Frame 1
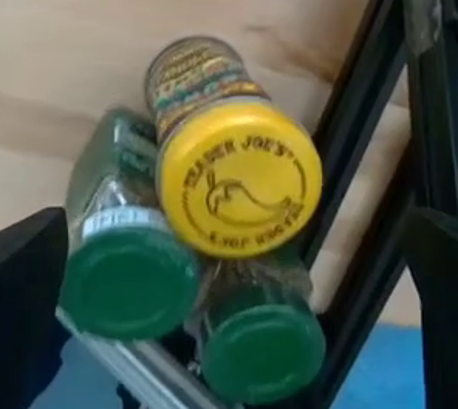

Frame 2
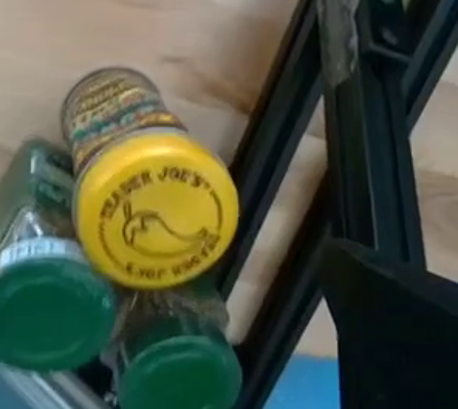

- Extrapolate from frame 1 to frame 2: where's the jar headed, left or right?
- left
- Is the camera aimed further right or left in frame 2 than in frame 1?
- right
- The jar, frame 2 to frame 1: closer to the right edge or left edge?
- right edge
